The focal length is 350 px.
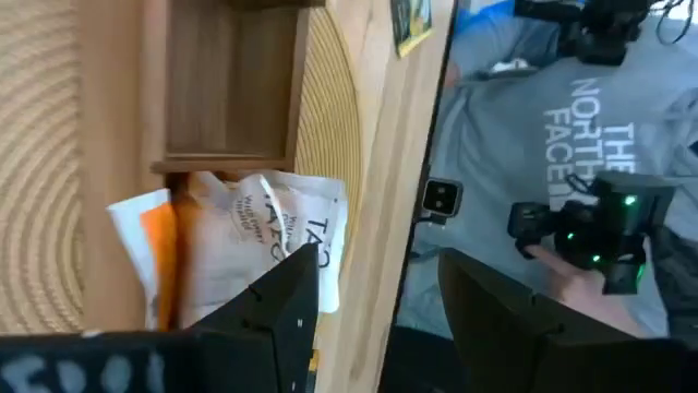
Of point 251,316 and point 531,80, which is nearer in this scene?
point 251,316

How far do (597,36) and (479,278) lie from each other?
660 mm

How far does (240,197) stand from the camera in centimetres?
16.4

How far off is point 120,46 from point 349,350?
1.275 feet

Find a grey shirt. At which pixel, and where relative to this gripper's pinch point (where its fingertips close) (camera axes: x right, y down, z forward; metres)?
(567, 130), offset (0.363, -0.140, 0.497)

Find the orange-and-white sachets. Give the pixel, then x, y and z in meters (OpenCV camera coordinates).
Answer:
(262,236), at (-0.041, 0.016, 0.162)

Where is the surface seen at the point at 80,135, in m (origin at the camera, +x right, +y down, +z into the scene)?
(-0.112, -0.026, 0.144)

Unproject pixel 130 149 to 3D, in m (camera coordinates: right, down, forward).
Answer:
(-0.102, -0.024, 0.161)

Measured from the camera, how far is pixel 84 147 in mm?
146

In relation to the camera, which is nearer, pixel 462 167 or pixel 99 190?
pixel 99 190

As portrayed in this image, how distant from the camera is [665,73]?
21.88 inches

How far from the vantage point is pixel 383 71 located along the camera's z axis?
1.108 feet

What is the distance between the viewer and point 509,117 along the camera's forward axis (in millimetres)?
668

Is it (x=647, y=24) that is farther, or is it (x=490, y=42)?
(x=490, y=42)

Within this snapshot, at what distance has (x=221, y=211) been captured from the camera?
0.168 m

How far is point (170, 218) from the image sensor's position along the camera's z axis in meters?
0.173

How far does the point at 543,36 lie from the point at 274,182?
721 millimetres

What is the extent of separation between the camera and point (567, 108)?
1.993 ft

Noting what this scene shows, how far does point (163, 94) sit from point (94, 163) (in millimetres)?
44
